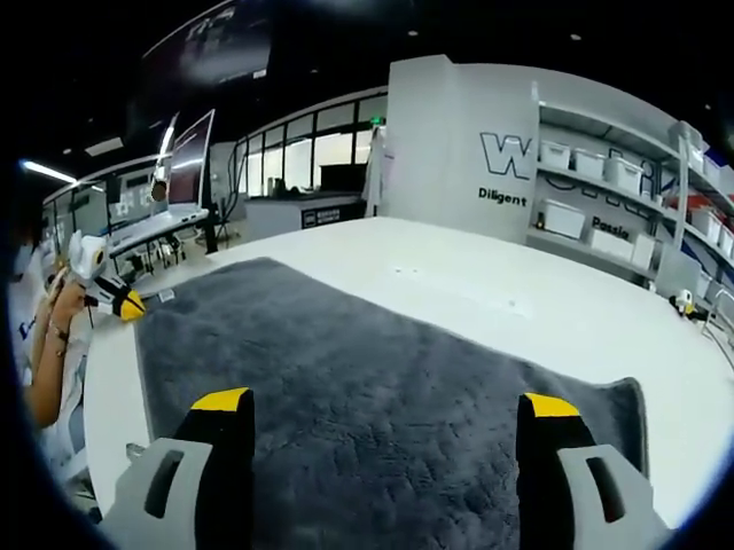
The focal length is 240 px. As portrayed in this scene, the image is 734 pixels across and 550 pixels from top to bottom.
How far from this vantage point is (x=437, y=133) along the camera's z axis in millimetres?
2246

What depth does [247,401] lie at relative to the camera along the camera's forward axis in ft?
0.274

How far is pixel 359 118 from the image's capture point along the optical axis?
3252 millimetres

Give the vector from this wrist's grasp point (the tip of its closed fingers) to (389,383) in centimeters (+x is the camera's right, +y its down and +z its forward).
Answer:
(-0.3, 3.5, 8.5)

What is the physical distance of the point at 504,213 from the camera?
7.381 ft

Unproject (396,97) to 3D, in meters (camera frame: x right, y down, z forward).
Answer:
(0.181, -2.214, 2.228)

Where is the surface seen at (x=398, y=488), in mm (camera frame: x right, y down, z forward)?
(12, 134, 118)

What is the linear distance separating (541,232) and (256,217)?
2.929 meters

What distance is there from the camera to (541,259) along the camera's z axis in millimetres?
683

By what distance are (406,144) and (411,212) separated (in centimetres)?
81.3

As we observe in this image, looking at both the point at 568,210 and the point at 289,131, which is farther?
the point at 289,131

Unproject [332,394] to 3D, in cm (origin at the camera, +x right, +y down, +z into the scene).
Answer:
(-4.3, 9.5, 19.5)

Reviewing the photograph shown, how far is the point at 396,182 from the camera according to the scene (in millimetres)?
2650

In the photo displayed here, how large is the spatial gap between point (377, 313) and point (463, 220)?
249.5 cm

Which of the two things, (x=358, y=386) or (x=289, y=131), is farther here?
(x=289, y=131)

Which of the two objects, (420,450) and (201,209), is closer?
(420,450)

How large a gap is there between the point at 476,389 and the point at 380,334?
12.9cm

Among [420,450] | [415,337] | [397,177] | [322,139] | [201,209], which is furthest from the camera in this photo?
[322,139]

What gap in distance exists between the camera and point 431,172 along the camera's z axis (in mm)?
2452

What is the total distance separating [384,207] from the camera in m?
2.821

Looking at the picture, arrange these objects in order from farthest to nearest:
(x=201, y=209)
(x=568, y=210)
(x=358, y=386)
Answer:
(x=568, y=210) > (x=201, y=209) > (x=358, y=386)

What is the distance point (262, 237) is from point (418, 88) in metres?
2.534

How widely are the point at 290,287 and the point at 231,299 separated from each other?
10.4cm

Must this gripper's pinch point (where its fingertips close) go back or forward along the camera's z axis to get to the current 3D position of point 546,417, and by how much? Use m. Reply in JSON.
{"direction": "back", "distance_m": 0.060}

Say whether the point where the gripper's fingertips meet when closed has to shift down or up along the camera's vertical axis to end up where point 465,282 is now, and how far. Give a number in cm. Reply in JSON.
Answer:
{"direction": "up", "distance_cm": 6.2}

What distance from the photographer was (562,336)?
286 millimetres

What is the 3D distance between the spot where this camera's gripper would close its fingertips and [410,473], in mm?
74
